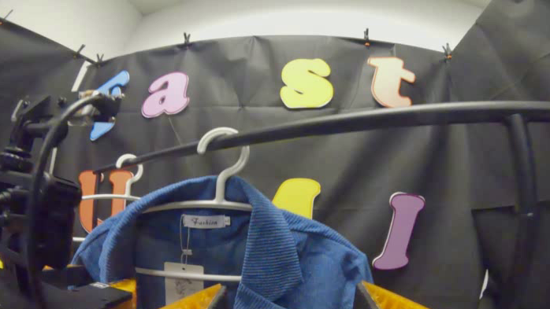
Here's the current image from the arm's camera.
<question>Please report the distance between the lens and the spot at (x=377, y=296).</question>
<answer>11.3 cm</answer>
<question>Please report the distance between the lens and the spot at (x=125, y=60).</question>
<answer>104.8 cm</answer>
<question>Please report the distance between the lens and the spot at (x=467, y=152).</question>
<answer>72.4 cm</answer>
